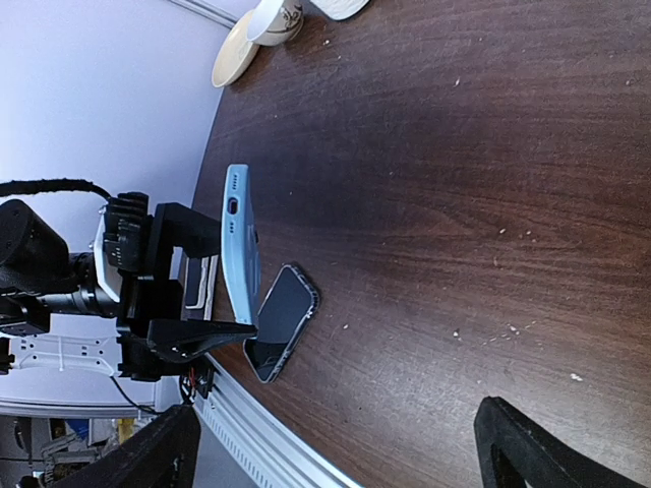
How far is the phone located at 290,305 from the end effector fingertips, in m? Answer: About 0.314 m
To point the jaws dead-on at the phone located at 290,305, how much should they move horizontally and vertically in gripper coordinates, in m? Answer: Left by 0.050 m, then down by 0.143 m
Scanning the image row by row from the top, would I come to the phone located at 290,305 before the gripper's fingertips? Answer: Yes
